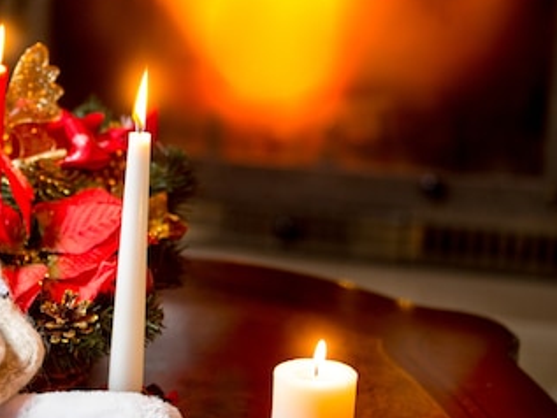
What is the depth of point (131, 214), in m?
0.90
